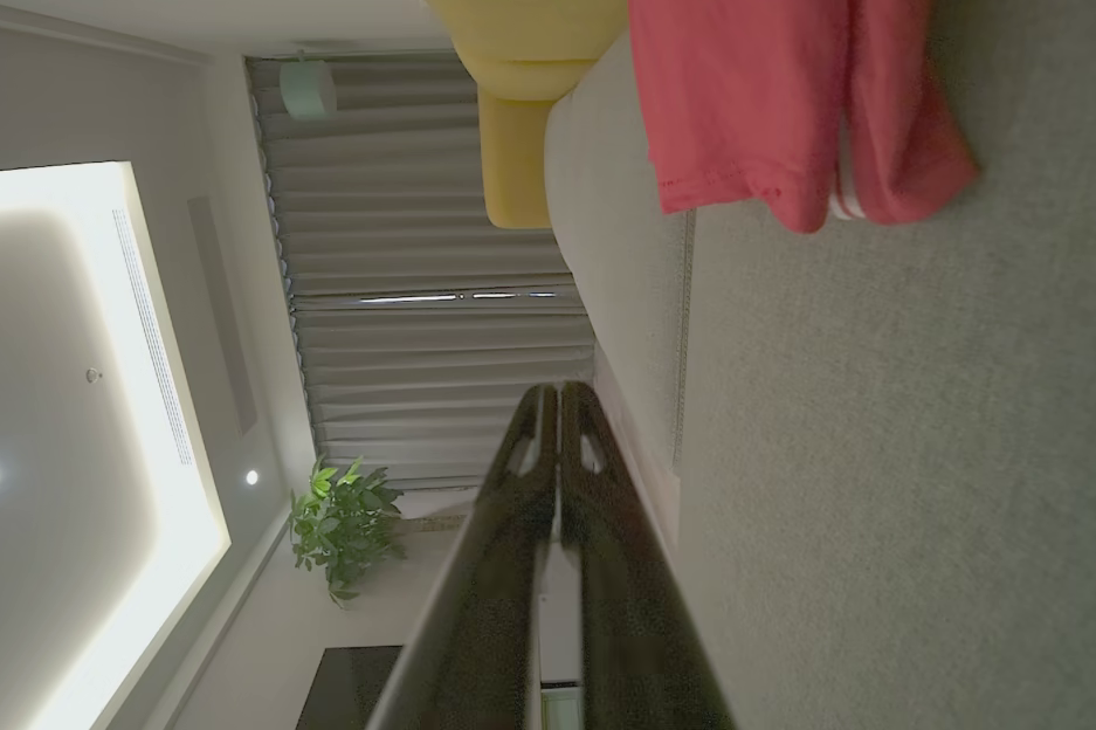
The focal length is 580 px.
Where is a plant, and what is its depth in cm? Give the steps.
Pixel: (342, 521)
Endpoints: (292, 538), (393, 525)
Apparent span = √((393 − 292)² + (538 − 525)²) = 102 px
Real span ≈ 57.5 cm
Distance from the camera = focal length × real span ÷ apparent span = 580 × 57.5 ÷ 102 = 327.0 cm
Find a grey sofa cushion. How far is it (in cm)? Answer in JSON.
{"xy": [627, 242], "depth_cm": 68.2}
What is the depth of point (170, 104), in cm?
295.5
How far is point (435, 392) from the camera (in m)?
4.06
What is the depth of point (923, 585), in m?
0.16
